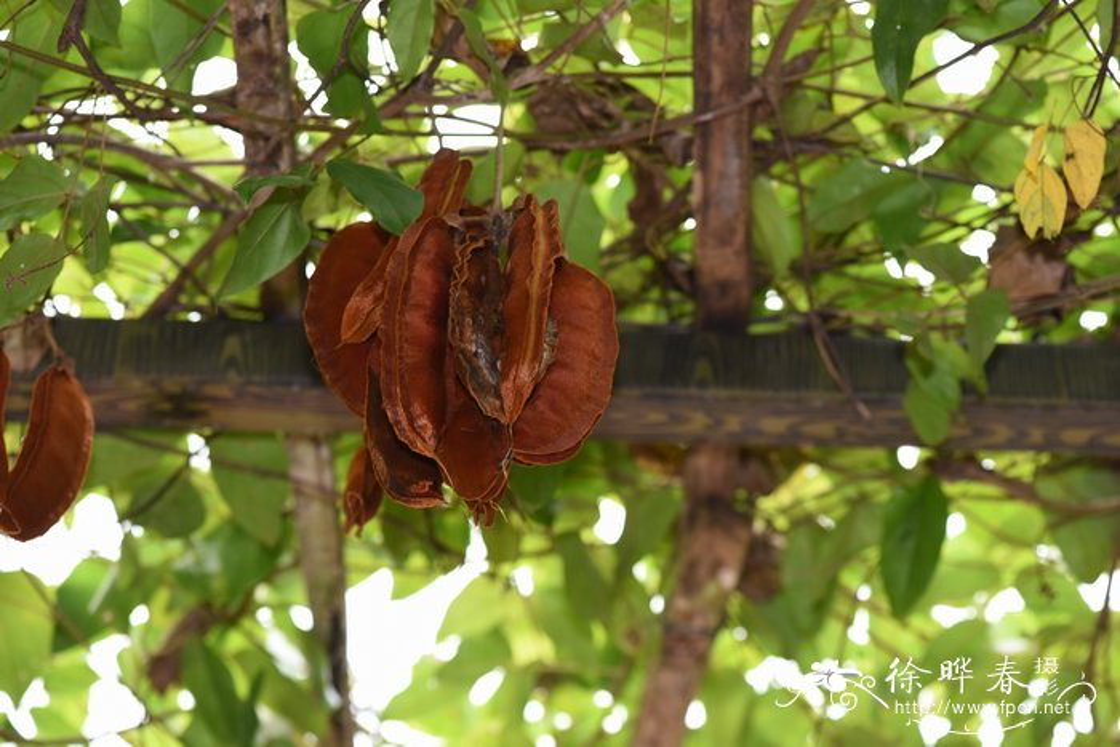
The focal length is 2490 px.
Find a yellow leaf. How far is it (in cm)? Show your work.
Location: (1084, 160)
Opposite edges: (1084, 120), (1084, 207)
Apparent size = 207 − 120 = 87 px
Actual size ≈ 5.4 cm
Depth = focal length × actual size / apparent size = 2490 × 5.4 / 87 = 154.6 cm
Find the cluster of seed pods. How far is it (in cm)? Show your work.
Location: (458, 346)
Opposite edges: (442, 503), (468, 163)
Apparent size = √((468 − 442)² + (503 − 163)²) = 341 px
Actual size ≈ 18.4 cm
Depth = focal length × actual size / apparent size = 2490 × 18.4 / 341 = 134.4 cm
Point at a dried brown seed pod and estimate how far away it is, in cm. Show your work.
Location: (528, 299)
Opposite edges: (512, 421), (536, 202)
Apparent size = √((536 − 512)² + (421 − 202)²) = 220 px
Actual size ≈ 11.6 cm
Depth = focal length × actual size / apparent size = 2490 × 11.6 / 220 = 131.3 cm
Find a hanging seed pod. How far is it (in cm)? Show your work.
Location: (418, 338)
Opposite edges: (412, 448), (431, 219)
Apparent size = √((431 − 412)² + (448 − 219)²) = 230 px
Actual size ≈ 12.0 cm
Depth = focal length × actual size / apparent size = 2490 × 12.0 / 230 = 129.9 cm
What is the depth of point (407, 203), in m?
1.431
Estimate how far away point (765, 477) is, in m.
2.243
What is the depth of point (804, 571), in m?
2.267
